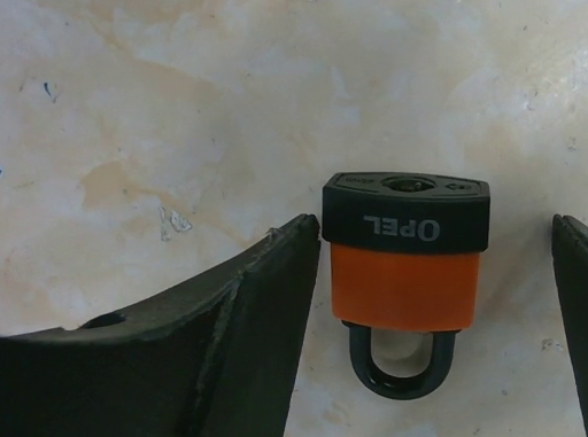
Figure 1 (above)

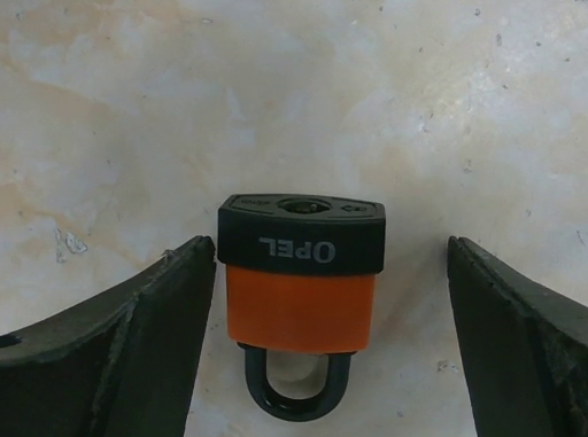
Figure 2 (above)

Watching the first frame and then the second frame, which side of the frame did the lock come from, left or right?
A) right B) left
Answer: A
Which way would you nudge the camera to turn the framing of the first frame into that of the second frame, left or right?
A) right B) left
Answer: A
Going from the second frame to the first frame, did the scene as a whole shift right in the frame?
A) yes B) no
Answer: A
